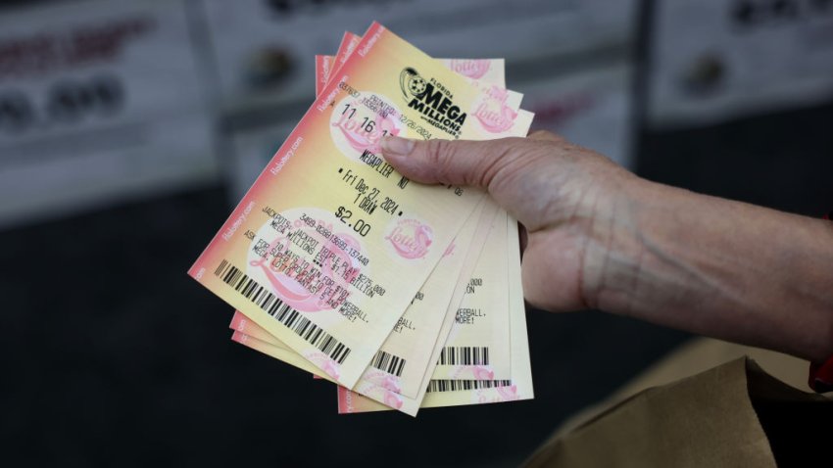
Input: Camera distance of the pink and yellow ticket paper @ (351, 209), in centimeters? Number only.
Output: 50
Input: Need the pink and yellow ticket paper @ (351, 209)'s length. (Unit: centimeters) Number only.
Output: 13
Input: How wide should I open the fingers to get around the pink and yellow ticket paper @ (351, 209), in centimeters? Number only.
Output: 8
